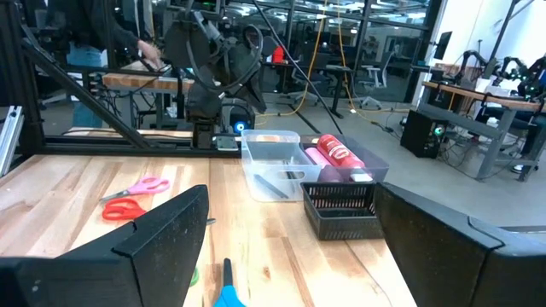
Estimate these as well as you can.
Query: how far apart the point at [406, 89] and the point at [490, 207]
[A] 5.18 m
[B] 3.17 m
Result: B
Query: how far apart the point at [175, 210] and the point at [362, 246]
[A] 0.62 m
[B] 0.42 m
Result: B
Query: how far apart the point at [383, 146] and the point at [119, 276]
[A] 6.80 m
[B] 3.93 m
Result: B
Query: Compare the point at [119, 276] with the point at [304, 14]: which one is closer to the camera?
[A] the point at [304, 14]
[B] the point at [119, 276]
Result: B
Query: For the point at [383, 146] and the point at [490, 207], how much farther from the camera is the first?
[A] 1.22 m
[B] 0.31 m
[C] 0.62 m
[D] 2.40 m
Result: A
Query: Do you think the point at [362, 246] or the point at [406, 89] is closer to the camera?
[A] the point at [362, 246]
[B] the point at [406, 89]
Result: A
